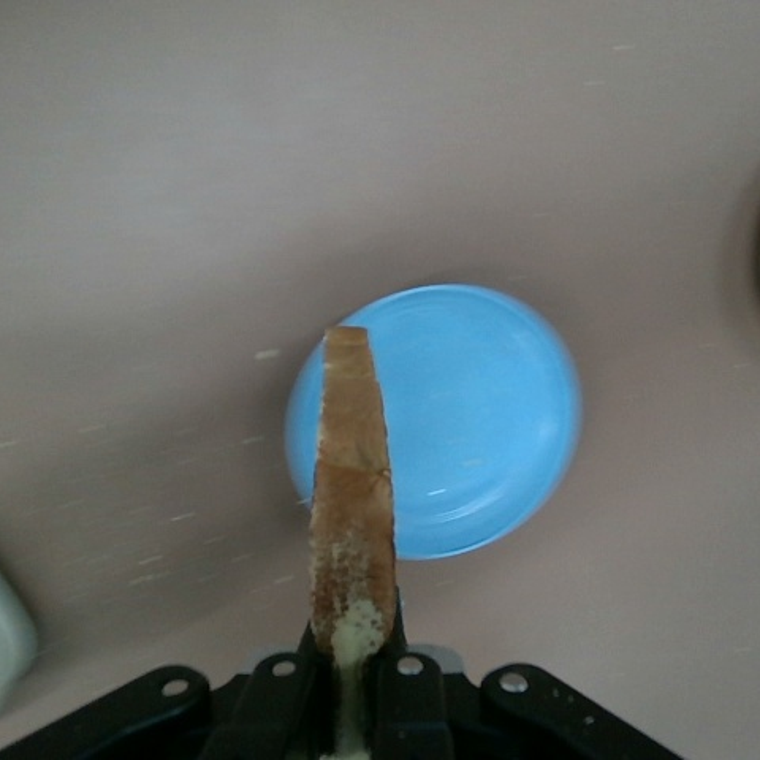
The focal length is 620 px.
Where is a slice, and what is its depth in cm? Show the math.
Pixel: (355, 507)
Edges: (311, 543), (393, 542)
Span in pixels = √((393 - 311)² + (543 - 542)²) = 82 px
Real span ≈ 1.7 cm
Depth = focal length × real span / span in pixels = 620 × 1.7 / 82 = 12.9 cm
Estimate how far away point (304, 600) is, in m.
0.469
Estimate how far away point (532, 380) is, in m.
0.438
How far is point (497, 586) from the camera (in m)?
0.498
